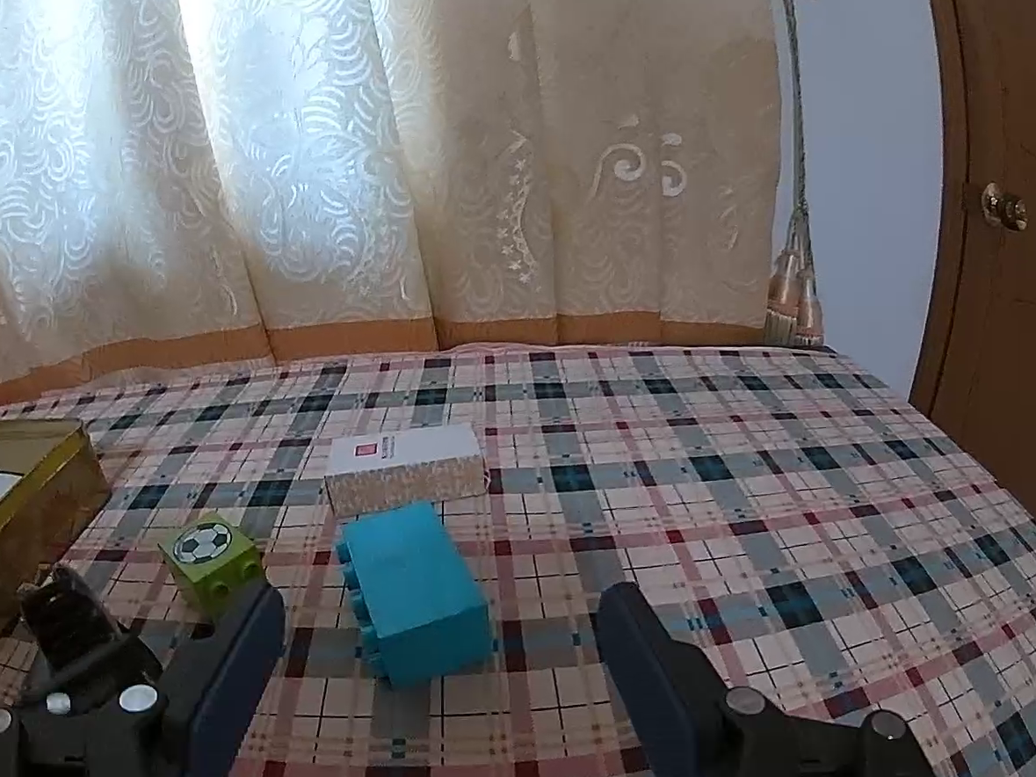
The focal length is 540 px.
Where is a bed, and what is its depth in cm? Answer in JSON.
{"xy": [785, 546], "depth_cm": 22.2}
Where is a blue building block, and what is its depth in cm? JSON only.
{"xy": [416, 603], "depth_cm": 17.8}
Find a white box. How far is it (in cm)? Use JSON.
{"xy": [407, 471], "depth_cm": 26.2}
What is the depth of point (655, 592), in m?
0.21
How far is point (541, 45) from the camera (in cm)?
31.0
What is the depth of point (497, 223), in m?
0.40
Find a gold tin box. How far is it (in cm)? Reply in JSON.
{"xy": [20, 493], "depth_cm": 22.3}
